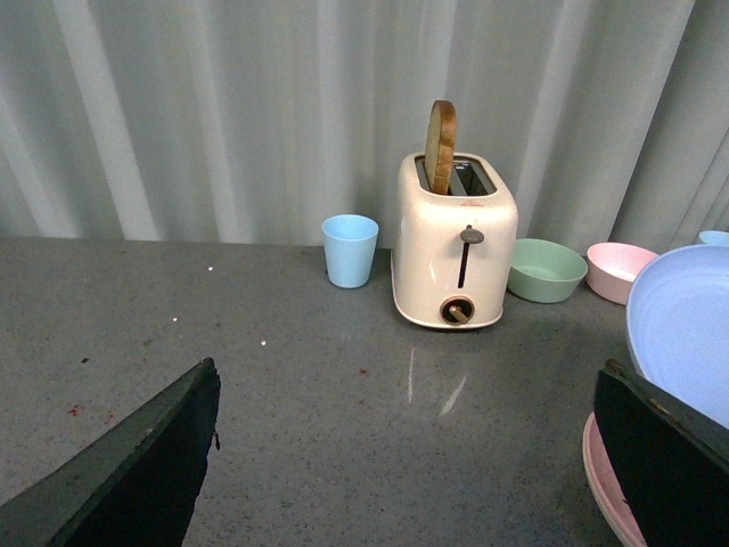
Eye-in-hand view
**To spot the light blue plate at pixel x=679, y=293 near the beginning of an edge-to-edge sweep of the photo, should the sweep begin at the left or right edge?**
right

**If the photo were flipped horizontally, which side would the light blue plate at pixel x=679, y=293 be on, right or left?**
left

